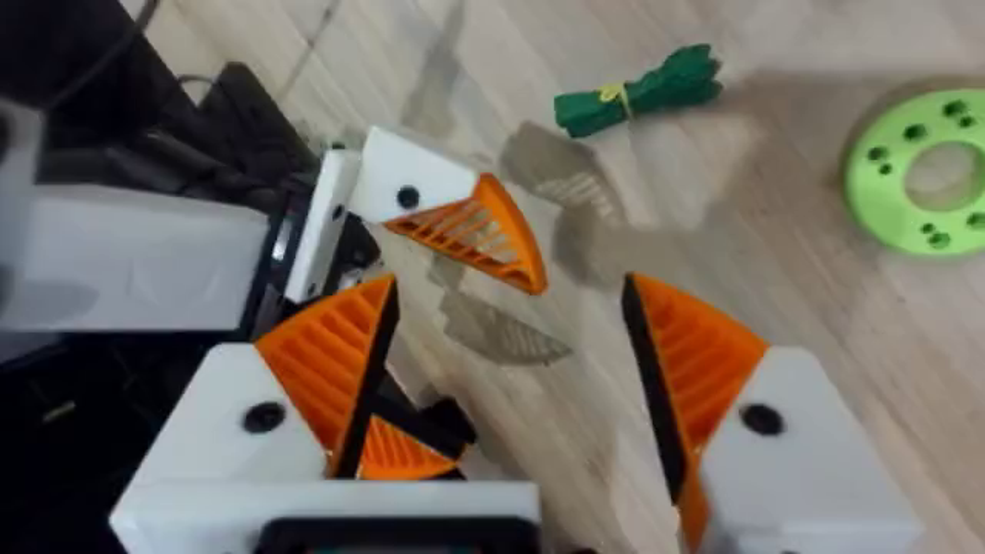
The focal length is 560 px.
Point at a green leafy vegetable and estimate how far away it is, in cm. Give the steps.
Position in the image: (639, 90)
Endpoints: (555, 114), (719, 68)
Apparent size = sqrt((719 - 555)**2 + (114 - 68)**2) = 170 px
True size ~ 9.9 cm
Distance = focal length * true size / apparent size = 560 * 9.9 / 170 = 32.6 cm
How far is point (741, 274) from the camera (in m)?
0.367
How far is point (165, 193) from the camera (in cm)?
26.9
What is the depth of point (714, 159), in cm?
35.3
